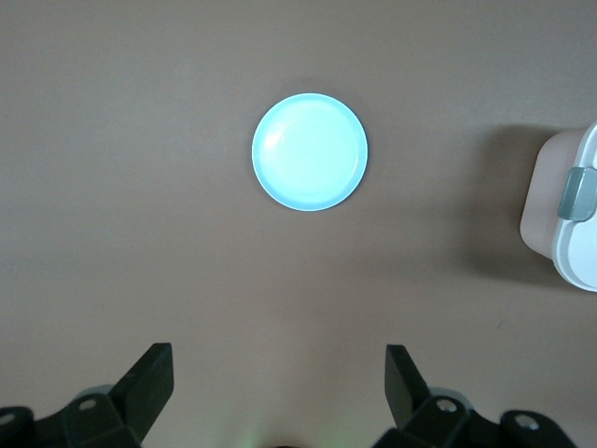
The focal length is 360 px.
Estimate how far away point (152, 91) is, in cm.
58.7
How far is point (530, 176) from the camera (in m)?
0.583
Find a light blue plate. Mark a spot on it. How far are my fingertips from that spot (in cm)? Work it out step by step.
Where the fingertips would meet: pixel (278, 364), depth ≈ 16.4 cm
Light blue plate: pixel (310, 140), depth ≈ 58.2 cm
Forward = object depth - fingertip depth = 58.2 - 16.4 = 41.8 cm
Right of the fingertips ≈ 2.4 cm
Down from the fingertips ≈ -20.3 cm
Distance = √(forward² + right² + down²) = √(41.8² + 2.4² + (-20.3)²) = 46.5 cm
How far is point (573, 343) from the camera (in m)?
0.633
